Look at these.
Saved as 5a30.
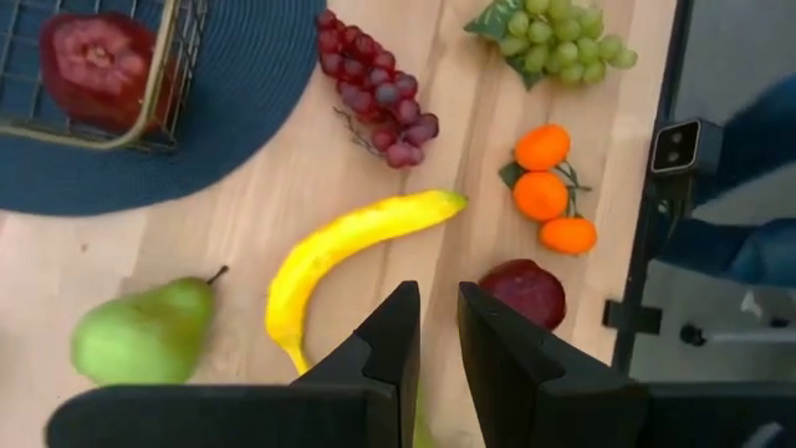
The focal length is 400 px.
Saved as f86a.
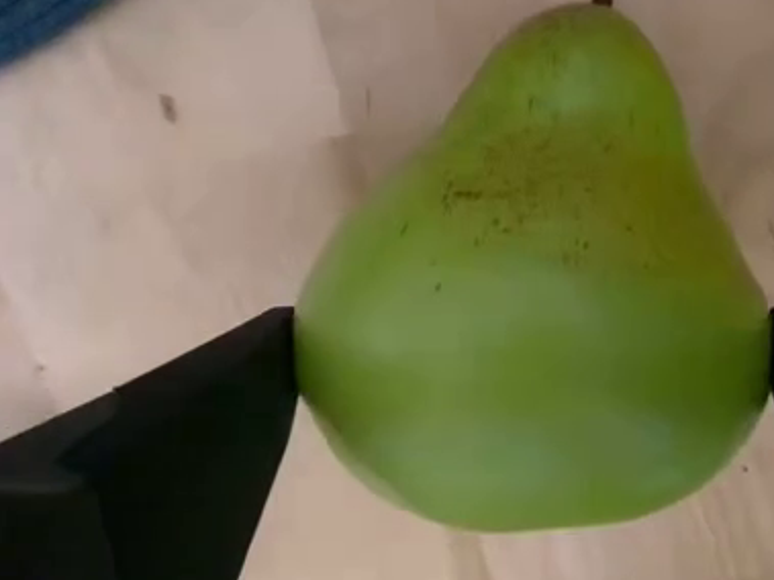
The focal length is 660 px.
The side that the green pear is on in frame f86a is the right.
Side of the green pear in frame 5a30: left.
